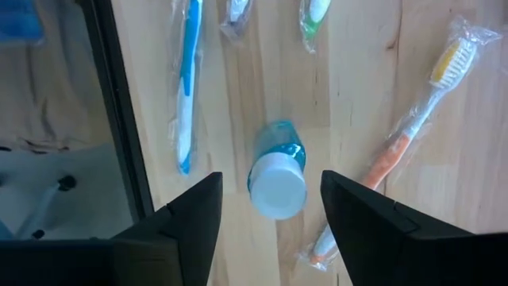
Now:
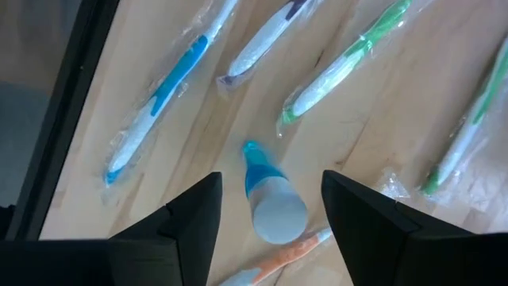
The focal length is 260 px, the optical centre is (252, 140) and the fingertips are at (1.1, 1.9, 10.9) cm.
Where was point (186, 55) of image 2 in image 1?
[187, 23]
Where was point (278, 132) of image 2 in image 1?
[309, 49]
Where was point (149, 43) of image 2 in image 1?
[153, 32]
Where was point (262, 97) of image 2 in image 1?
[274, 21]
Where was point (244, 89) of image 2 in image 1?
[254, 24]
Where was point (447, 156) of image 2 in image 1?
out of view
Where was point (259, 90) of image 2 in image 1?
[269, 17]
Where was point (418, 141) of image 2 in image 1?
out of view
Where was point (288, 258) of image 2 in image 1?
[384, 169]
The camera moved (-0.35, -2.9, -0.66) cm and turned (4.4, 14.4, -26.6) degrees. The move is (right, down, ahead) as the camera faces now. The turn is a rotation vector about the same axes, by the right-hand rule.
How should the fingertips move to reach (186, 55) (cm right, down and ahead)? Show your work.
Match in image 1: (187, 23)
Lens distortion: small
With the camera's turn undone = (187, 23) rotated by (-4.4, -14.4, 26.6) degrees = (177, 6)
Disparity in y = 6 - 55 = -49 px
Pixels from centre = 6 - 140 = -134 px
Depth = (focal length · move down - pixels from centre · move ahead) / disparity = (260 · (-2.9) - (-134) · (-0.66)) / (-49) = (-754 - 88.44) / (-49) = -842.44 / (-49) = 17.2 cm
Right of the camera = (x - centre x) · depth / focal length = (186 - 252) · 17.2 / 260 = -4.4 cm
Down from the camera = (y - centre y) · depth / focal length = (55 - 140) · 17.2 / 260 = -5.6 cm
Offset = (right, down, depth) - fingertips = (-4.4, -5.6, 17.2) - (1.1, 1.9, 10.9) = (-5.5, -7.5, 6.3) cm
Between the fingers? no
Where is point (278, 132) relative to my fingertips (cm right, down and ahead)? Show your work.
Match in image 1: (309, 49)
Lens distortion: small
With the camera's turn undone = (309, 49) rotated by (-4.4, -14.4, 26.6) degrees = (273, 92)
Disparity in y = 92 - 132 = -40 px
Pixels from centre = 92 - 140 = -48 px
Depth = (focal length · move down - pixels from centre · move ahead) / disparity = (260 · (-2.9) - (-48) · (-0.66)) / (-40) = (-754 - 31.68) / (-40) = -785.68 / (-40) = 19.6 cm
Right of the camera = (x - centre x) · depth / focal length = (278 - 252) · 19.6 / 260 = 2.0 cm
Down from the camera = (y - centre y) · depth / focal length = (132 - 140) · 19.6 / 260 = -0.6 cm
Offset = (right, down, depth) - fingertips = (2.0, -0.6, 19.6) - (1.1, 1.9, 10.9) = (0.9, -2.5, 8.7) cm
Between the fingers? no
